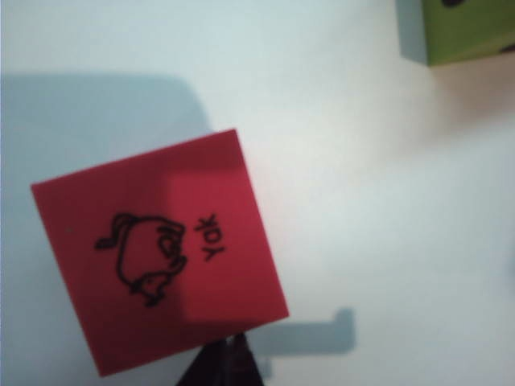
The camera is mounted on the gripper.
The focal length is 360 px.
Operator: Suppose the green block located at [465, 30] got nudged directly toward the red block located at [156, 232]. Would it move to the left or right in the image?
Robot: left
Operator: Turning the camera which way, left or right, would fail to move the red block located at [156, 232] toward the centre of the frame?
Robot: right
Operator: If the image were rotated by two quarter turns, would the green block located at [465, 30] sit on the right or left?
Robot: left
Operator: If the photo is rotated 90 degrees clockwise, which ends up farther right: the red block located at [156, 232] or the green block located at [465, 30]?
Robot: the green block
